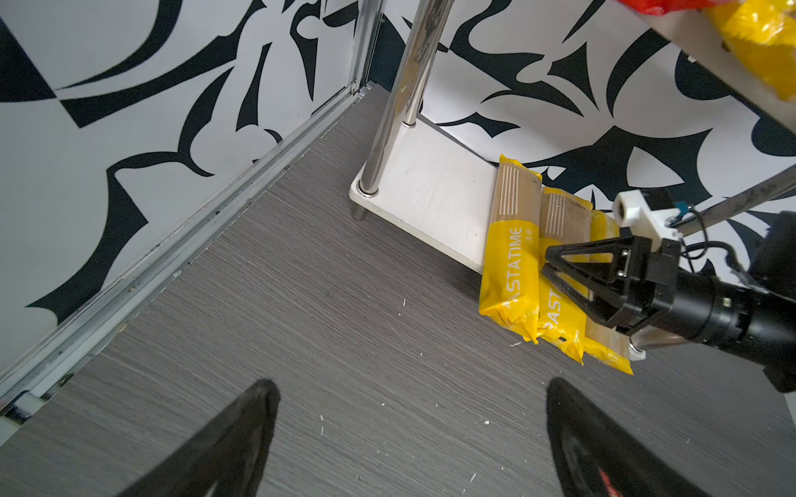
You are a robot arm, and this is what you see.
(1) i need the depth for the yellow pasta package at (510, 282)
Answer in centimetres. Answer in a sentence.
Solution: Measured from the camera, the yellow pasta package at (510, 282) is 33.8cm away.
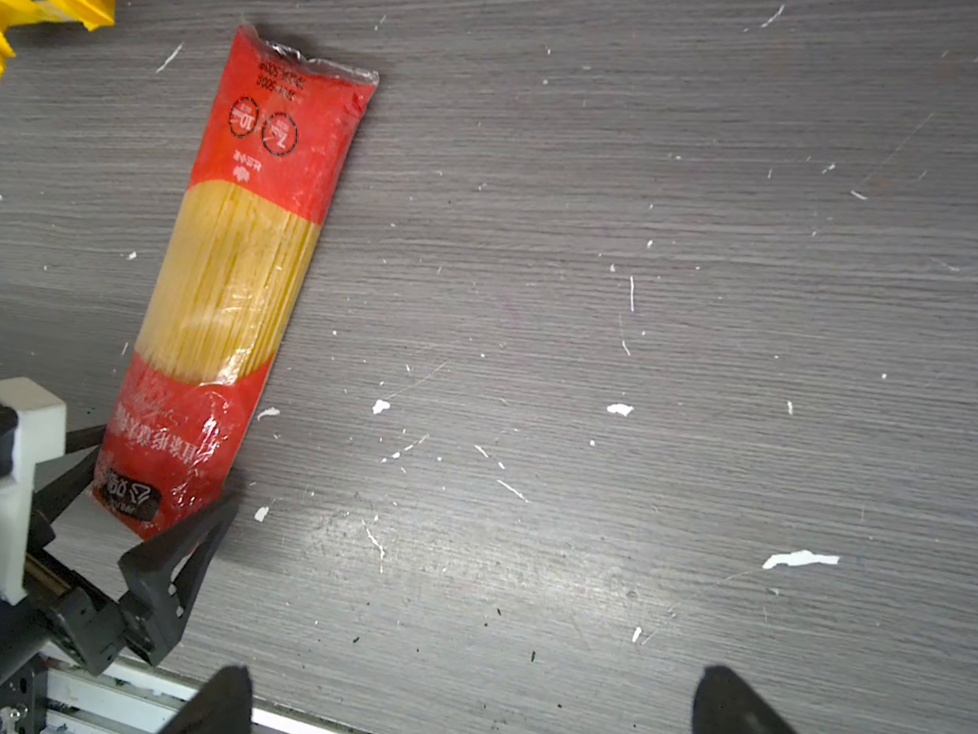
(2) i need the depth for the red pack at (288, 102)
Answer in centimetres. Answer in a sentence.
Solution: Measured from the camera, the red pack at (288, 102) is 30.2cm away.
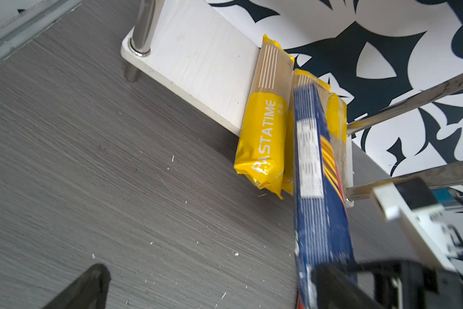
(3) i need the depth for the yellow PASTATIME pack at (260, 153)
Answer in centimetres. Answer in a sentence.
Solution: Measured from the camera, the yellow PASTATIME pack at (260, 153) is 29.5cm away.
